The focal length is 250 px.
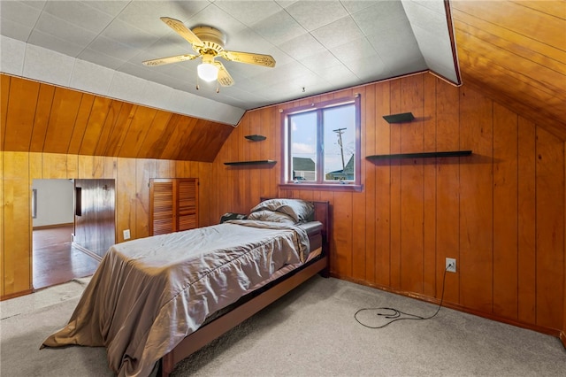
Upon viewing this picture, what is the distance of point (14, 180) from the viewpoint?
271 cm

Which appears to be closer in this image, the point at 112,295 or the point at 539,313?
the point at 112,295

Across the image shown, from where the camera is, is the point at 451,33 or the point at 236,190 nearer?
the point at 451,33

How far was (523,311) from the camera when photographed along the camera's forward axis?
2.19 meters

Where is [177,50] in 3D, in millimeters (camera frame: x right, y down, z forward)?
(-945, -1230, 2262)

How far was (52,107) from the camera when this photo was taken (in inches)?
102

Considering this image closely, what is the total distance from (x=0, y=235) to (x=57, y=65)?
1.85 meters

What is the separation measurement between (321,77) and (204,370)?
2.86 meters

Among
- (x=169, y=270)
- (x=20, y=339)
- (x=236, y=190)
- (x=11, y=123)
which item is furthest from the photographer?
(x=236, y=190)

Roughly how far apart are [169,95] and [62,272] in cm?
277

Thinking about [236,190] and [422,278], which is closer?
[422,278]

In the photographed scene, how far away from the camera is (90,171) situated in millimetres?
3271

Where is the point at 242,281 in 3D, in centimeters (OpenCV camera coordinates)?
(-31, 71, 192)

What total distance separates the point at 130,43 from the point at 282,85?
1.58m

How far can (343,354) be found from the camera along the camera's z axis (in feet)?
6.03

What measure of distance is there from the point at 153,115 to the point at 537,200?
4158mm

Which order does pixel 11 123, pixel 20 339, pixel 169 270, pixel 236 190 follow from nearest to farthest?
pixel 169 270 → pixel 20 339 → pixel 11 123 → pixel 236 190

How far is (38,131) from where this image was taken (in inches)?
105

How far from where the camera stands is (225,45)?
2.14 metres

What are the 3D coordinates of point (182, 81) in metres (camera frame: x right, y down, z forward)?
(-1.17, -1.25, 2.96)

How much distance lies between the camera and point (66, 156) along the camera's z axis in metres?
3.07

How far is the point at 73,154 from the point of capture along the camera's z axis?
312 centimetres

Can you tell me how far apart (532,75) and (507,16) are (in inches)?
22.6
